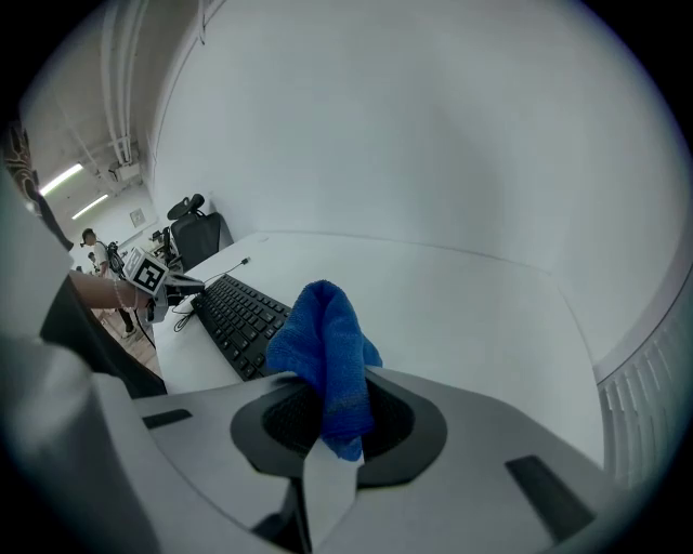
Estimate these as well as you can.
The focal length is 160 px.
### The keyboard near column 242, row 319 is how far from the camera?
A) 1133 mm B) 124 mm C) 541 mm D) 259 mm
D

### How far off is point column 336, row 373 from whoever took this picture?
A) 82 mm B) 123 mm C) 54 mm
A

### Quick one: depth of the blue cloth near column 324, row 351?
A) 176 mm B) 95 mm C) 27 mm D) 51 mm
B

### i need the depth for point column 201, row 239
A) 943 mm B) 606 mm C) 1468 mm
A

